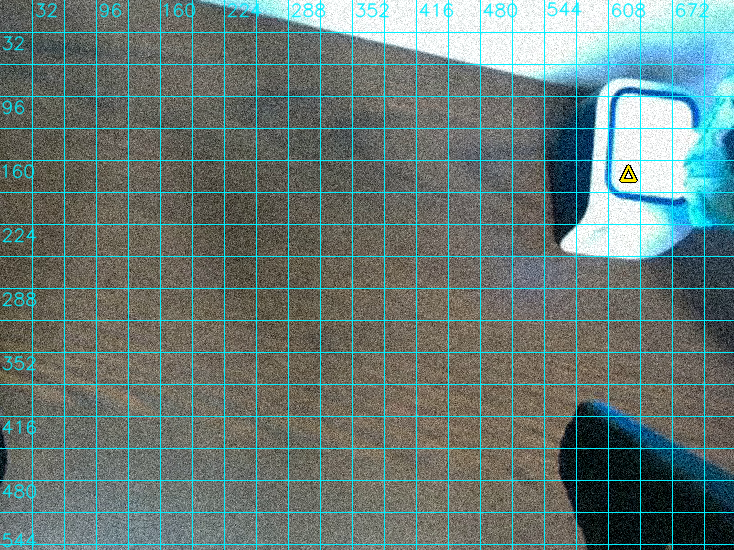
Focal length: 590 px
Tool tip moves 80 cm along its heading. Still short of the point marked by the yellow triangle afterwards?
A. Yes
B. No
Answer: B. No
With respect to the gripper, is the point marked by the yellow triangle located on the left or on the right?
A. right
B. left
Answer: A. right
